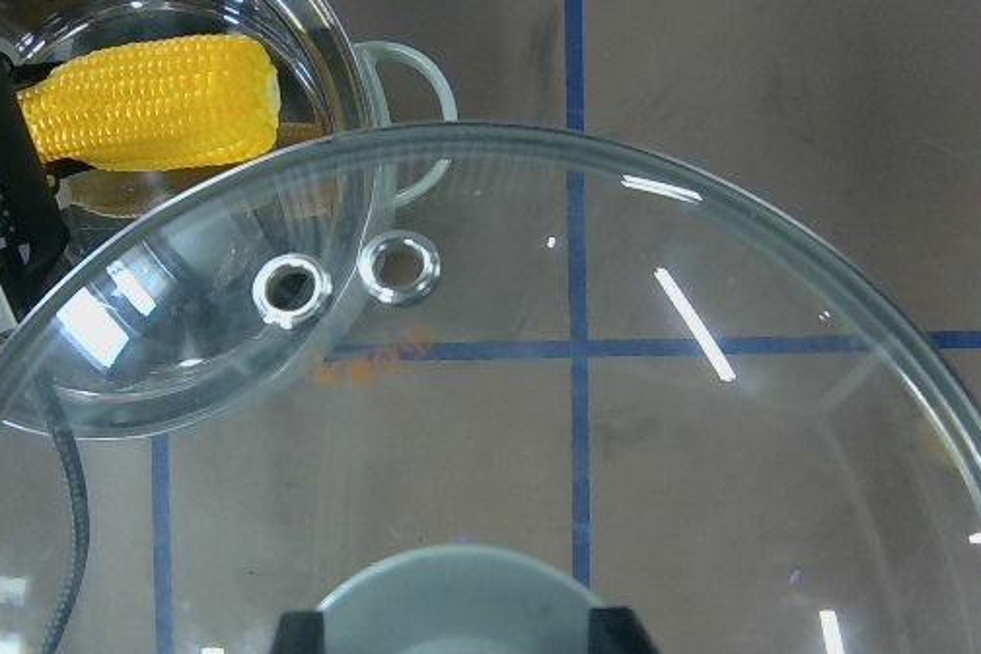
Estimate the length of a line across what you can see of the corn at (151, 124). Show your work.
Real size ≈ 5.0 cm
Edge pixels: (142, 43), (156, 168)
Size in pixels = √((156 - 142)² + (168 - 43)²) = 126 px
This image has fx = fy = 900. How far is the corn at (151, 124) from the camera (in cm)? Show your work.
Depth = focal length · real size / size in pixels = 900 · 5.0 / 126 = 35.7 cm
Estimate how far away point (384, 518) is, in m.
0.499
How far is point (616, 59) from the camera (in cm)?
50.6
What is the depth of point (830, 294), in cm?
20.5
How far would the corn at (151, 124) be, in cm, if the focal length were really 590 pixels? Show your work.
Depth = focal length · real size / size in pixels = 590 · 5.0 / 126 = 23.4 cm
